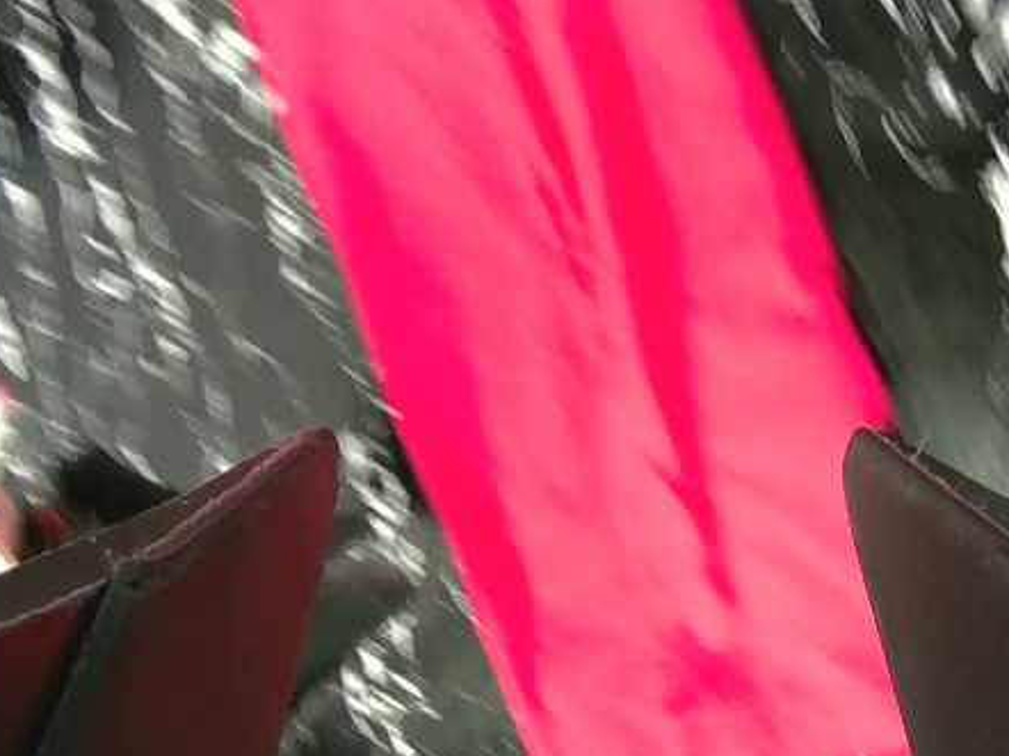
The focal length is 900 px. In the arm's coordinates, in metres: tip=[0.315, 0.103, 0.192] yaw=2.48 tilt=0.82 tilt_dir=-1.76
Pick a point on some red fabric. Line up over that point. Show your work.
Red fabric: at (535, 131)
Spot straight below the gripper: (827, 314)
Offset right in the image ≈ -0.111 m
Offset up in the image ≈ 0.066 m
Image right, in the arm's axes = (cos(yaw), sin(yaw)) = (cos(2.48), sin(2.48)) = (-0.789, 0.614)
Image up, in the arm's axes = (-sin(yaw), cos(yaw)) = (-0.614, -0.789)
Move = offset right * image right + offset up * image up = -0.111 * (-0.789, 0.614) + 0.066 * (-0.614, -0.789) = (0.047, -0.120) m
New position = tip + move = (0.315, 0.103) + (0.047, -0.120) = (0.362, -0.017) m
Distance to move = sqrt(0.047^2 + (-0.120)^2) = 0.129 m
Lined up before moving (within 0.02 m)? 0.129 >= 0.02, so no
